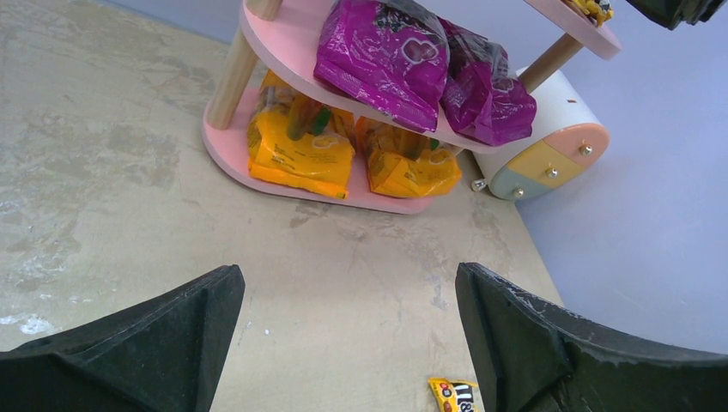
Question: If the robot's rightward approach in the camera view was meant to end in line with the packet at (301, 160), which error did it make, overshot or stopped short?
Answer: overshot

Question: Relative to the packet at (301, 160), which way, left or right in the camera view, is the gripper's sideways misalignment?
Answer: right

